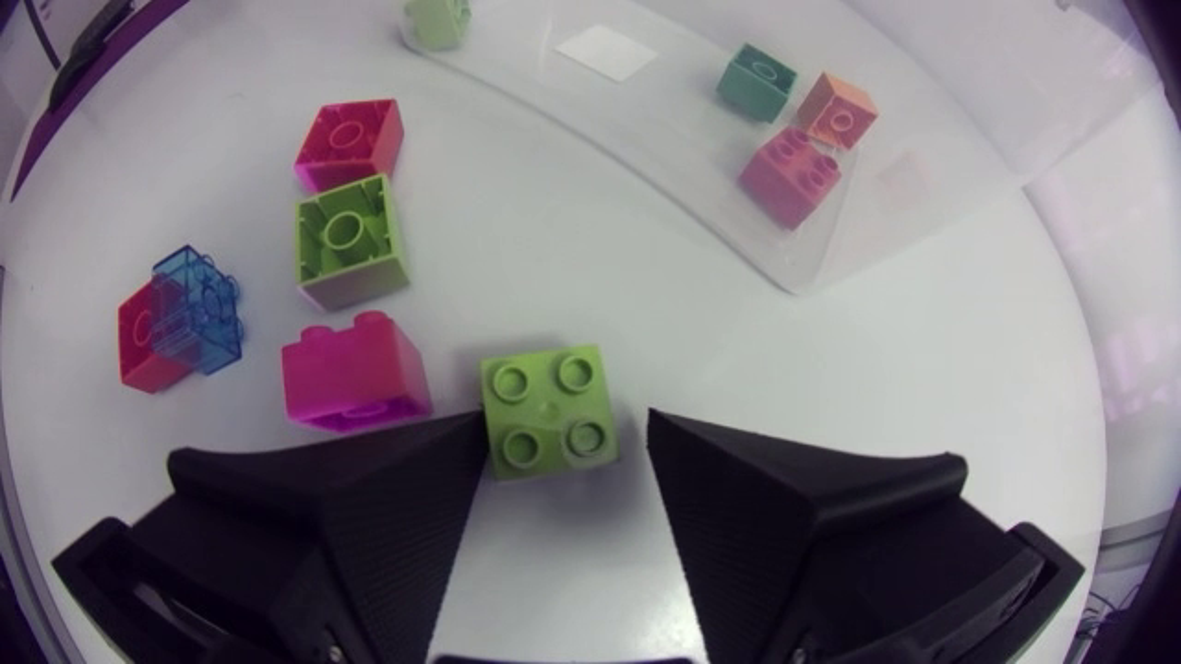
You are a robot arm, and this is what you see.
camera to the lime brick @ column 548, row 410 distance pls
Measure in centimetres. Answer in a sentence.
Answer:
The depth is 10.1 cm.
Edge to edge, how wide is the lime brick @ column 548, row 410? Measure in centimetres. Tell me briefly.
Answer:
3.1 cm wide.
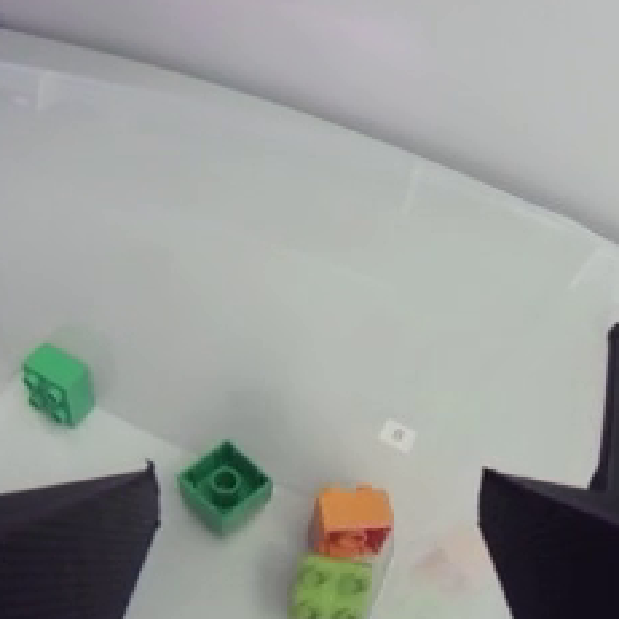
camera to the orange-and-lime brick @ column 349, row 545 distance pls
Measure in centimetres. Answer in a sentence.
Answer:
The depth is 25.8 cm.
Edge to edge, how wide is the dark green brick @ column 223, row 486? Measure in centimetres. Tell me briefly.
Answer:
3.6 cm wide.
